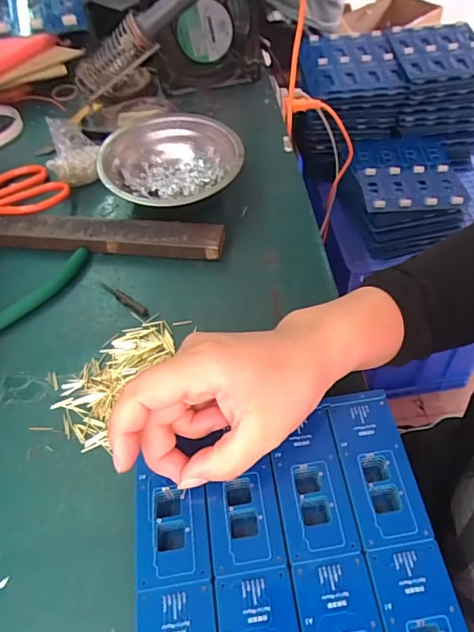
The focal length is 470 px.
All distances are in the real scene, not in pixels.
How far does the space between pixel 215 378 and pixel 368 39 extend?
3.225ft

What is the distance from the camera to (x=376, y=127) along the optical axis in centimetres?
92.8

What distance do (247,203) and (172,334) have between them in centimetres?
16.4

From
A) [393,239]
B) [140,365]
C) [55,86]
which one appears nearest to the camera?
[140,365]

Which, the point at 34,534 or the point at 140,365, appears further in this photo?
the point at 140,365

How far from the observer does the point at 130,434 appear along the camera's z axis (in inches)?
8.86

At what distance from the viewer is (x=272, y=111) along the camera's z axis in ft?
1.83

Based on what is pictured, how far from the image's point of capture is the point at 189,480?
0.805 ft

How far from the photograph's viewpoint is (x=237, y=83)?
23.71 inches

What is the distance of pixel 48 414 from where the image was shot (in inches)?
12.69

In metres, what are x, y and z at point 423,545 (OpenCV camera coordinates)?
(0.099, 0.123, 0.230)

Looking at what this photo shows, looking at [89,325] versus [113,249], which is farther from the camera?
[113,249]

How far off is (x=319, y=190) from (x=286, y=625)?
2.945 ft

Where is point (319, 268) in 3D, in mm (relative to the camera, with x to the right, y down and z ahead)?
(69, -38, 389)

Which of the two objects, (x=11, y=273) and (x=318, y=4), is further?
(x=318, y=4)

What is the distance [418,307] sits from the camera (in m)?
0.30

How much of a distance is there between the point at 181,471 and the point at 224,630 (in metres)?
0.08

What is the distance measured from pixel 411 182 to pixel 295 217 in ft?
1.54

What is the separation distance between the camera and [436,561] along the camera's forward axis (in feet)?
0.74

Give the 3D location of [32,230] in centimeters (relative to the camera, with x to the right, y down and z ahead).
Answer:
(-17.7, -7.2, 42.9)

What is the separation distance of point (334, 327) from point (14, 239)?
0.995 ft

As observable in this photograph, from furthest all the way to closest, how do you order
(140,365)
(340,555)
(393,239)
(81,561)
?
(393,239) → (140,365) → (81,561) → (340,555)

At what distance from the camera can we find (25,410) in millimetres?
326
